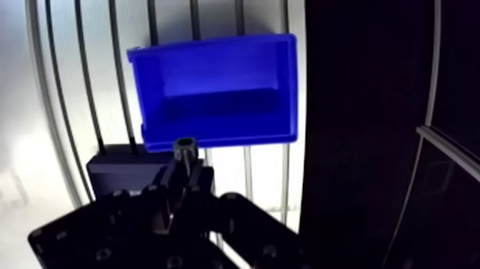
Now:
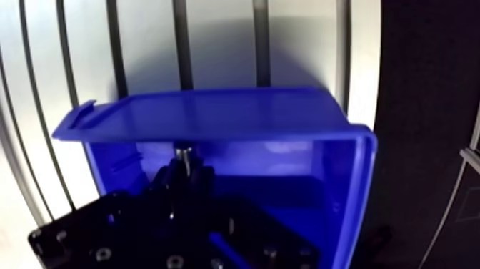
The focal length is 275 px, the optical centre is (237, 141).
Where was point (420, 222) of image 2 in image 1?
[385, 198]
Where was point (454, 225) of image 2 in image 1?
[419, 200]
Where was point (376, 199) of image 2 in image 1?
[340, 178]
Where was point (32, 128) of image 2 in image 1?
[74, 76]
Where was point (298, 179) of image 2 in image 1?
[264, 90]
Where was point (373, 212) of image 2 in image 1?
[339, 191]
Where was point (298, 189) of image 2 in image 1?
[265, 96]
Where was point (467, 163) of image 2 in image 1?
[424, 139]
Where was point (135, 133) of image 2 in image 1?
[183, 43]
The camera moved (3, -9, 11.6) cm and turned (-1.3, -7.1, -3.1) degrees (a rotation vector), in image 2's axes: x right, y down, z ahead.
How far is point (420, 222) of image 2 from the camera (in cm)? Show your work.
In image 1: (385, 198)
Lens distortion: too large to triangulate
Estimated depth ≈ 129.3 cm
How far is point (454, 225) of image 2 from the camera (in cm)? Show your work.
In image 1: (419, 200)
Lens distortion: too large to triangulate
Estimated depth ≈ 127.2 cm
